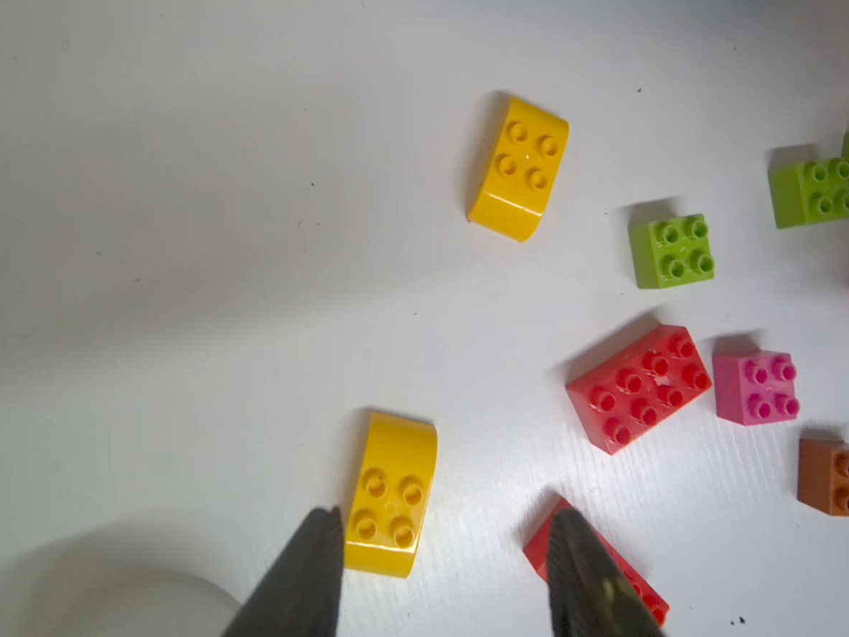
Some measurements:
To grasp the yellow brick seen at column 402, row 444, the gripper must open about thirty millimetres.
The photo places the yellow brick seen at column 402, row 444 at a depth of two hundred twelve millimetres.
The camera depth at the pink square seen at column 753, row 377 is two hundred forty-one millimetres.
